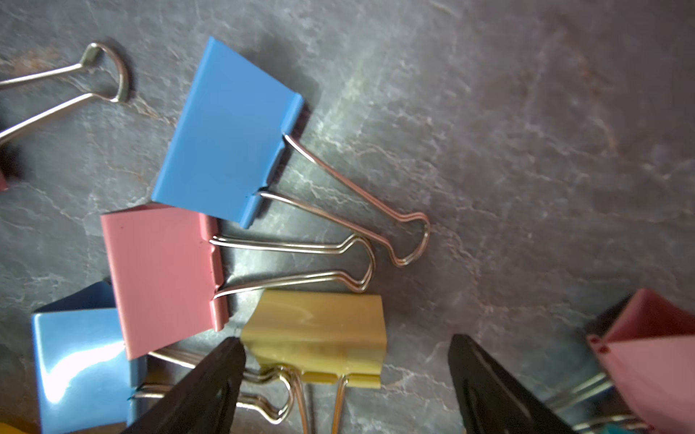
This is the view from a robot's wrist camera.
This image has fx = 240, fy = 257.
If a tool sweeps the yellow clip at 316,331 rightward in the camera image, does the yellow clip at 316,331 get closer to the pink clip at 161,278? No.
If the camera swivels sideways, in which direction, right or left, is the blue clip at 226,136 lost before it is ever centred? Right.
For someone standing behind the camera and facing the same way, is the yellow clip at 316,331 to their right or left of the pink clip at 161,278? Right.
